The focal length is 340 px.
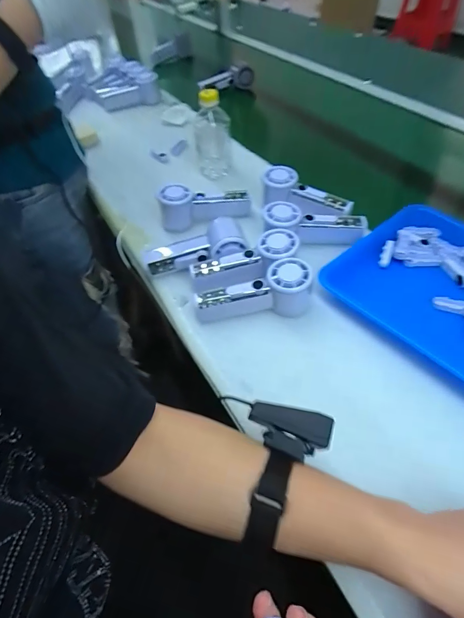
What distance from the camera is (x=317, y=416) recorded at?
295 mm

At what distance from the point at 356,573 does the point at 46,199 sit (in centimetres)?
64.6

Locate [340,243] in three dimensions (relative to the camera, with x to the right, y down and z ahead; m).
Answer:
(0.168, -0.102, 0.532)

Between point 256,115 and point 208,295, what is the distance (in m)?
0.787

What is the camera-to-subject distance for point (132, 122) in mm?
869

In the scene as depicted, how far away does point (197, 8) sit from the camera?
168.0 centimetres

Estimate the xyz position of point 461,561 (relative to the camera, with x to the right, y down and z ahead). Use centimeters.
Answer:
(14.5, 16.0, 21.7)

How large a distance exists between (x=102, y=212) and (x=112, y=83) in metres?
0.640

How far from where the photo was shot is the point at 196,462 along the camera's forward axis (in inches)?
11.80

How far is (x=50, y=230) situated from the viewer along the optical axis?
594mm

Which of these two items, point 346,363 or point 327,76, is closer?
point 346,363

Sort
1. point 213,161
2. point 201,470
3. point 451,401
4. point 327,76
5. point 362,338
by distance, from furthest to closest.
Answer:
point 327,76
point 213,161
point 362,338
point 451,401
point 201,470

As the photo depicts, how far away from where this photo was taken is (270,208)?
1.645 ft

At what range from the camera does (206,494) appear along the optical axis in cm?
29.2

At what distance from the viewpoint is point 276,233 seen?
1.564 ft

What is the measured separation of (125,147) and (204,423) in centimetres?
71.7

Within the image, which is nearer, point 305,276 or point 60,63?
point 305,276

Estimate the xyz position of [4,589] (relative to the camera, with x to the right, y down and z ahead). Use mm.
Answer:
(-140, 173, 211)

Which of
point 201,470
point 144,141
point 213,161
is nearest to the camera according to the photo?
point 201,470

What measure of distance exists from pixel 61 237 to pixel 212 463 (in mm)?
495

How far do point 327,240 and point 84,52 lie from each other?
1.073 metres

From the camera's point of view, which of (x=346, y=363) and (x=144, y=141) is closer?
(x=346, y=363)

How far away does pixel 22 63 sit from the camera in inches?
17.70
